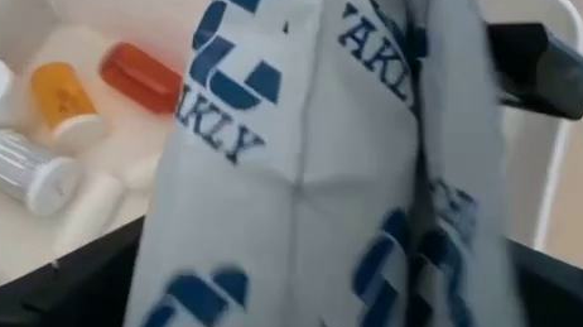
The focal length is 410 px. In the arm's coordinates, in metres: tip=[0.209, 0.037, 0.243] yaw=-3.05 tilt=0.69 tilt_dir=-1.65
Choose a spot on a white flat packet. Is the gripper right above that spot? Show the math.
White flat packet: at (319, 171)
Going straight down, the gripper lands at: (284, 232)
Gap right in the image ≈ -0.005 m (measured in the arm's xy plane; from this camera angle, the point appears right of the landing spot)
Gap up in the image ≈ 0.002 m
Image right, in the arm's axes = (cos(yaw), sin(yaw)) = (cos(-3.05), sin(-3.05)) = (-0.996, -0.091)
Image up, in the arm's axes = (-sin(yaw), cos(yaw)) = (0.091, -0.996)
Move = gap right * image right + gap up * image up = -0.005 * (-0.996, -0.091) + 0.002 * (0.091, -0.996) = (0.005, -0.002) m
Goal = tip + move = (0.209, 0.037) + (0.005, -0.002) = (0.214, 0.035) m
Distance to move = sqrt(0.005^2 + (-0.002)^2) = 0.005 m
Lined up (within 0.02 m)? 0.005 < 0.02, so yes
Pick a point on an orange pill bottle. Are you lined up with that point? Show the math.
Orange pill bottle: at (64, 101)
Going straight down, the gripper lands at: (284, 232)
Gap right in the image ≈ -0.138 m
Gap up in the image ≈ 0.144 m
Image right, in the arm's axes = (cos(yaw), sin(yaw)) = (cos(-3.05), sin(-3.05)) = (-0.996, -0.091)
Image up, in the arm's axes = (-sin(yaw), cos(yaw)) = (0.091, -0.996)
Move = gap right * image right + gap up * image up = -0.138 * (-0.996, -0.091) + 0.144 * (0.091, -0.996) = (0.151, -0.131) m
Goal = tip + move = (0.209, 0.037) + (0.151, -0.131) = (0.360, -0.094) m
Distance to move = sqrt(0.151^2 + (-0.131)^2) = 0.200 m
Lined up (within 0.02 m)? 0.200 >= 0.02, so no
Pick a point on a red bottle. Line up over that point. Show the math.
Red bottle: at (144, 76)
Going straight down, the gripper lands at: (284, 232)
Gap right in the image ≈ -0.073 m
Gap up in the image ≈ 0.171 m
Image right, in the arm's axes = (cos(yaw), sin(yaw)) = (cos(-3.05), sin(-3.05)) = (-0.996, -0.091)
Image up, in the arm's axes = (-sin(yaw), cos(yaw)) = (0.091, -0.996)
Move = gap right * image right + gap up * image up = -0.073 * (-0.996, -0.091) + 0.171 * (0.091, -0.996) = (0.088, -0.164) m
Goal = tip + move = (0.209, 0.037) + (0.088, -0.164) = (0.297, -0.127) m
Distance to move = sqrt(0.088^2 + (-0.164)^2) = 0.186 m
Lined up before the move (within 0.02 m)? 0.186 >= 0.02, so no
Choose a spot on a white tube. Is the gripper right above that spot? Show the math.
White tube: at (99, 201)
Going straight down, the gripper lands at: (284, 232)
Gap right in the image ≈ -0.102 m
Gap up in the image ≈ 0.060 m
Image right, in the arm's axes = (cos(yaw), sin(yaw)) = (cos(-3.05), sin(-3.05)) = (-0.996, -0.091)
Image up, in the arm's axes = (-sin(yaw), cos(yaw)) = (0.091, -0.996)
Move = gap right * image right + gap up * image up = -0.102 * (-0.996, -0.091) + 0.060 * (0.091, -0.996) = (0.107, -0.050) m
Goal = tip + move = (0.209, 0.037) + (0.107, -0.050) = (0.316, -0.013) m
Distance to move = sqrt(0.107^2 + (-0.050)^2) = 0.118 m
Lined up (within 0.02 m)? 0.118 >= 0.02, so no
